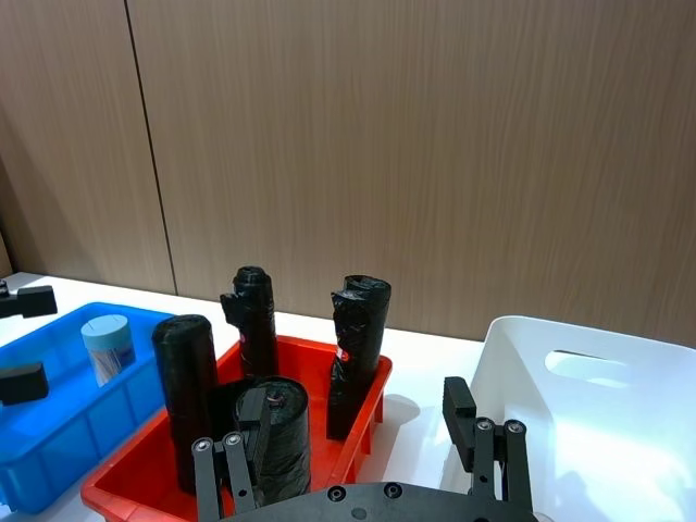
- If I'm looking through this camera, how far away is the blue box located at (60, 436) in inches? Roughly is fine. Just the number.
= 15
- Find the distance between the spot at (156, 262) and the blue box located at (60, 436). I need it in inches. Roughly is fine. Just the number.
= 17
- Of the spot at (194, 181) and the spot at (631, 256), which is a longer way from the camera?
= spot at (194, 181)
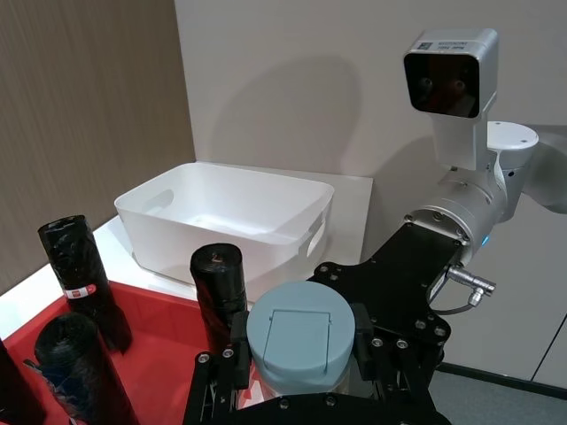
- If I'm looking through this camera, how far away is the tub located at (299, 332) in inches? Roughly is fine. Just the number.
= 6
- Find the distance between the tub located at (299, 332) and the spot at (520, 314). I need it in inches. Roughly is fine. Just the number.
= 42
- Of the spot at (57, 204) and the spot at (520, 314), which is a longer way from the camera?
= spot at (520, 314)
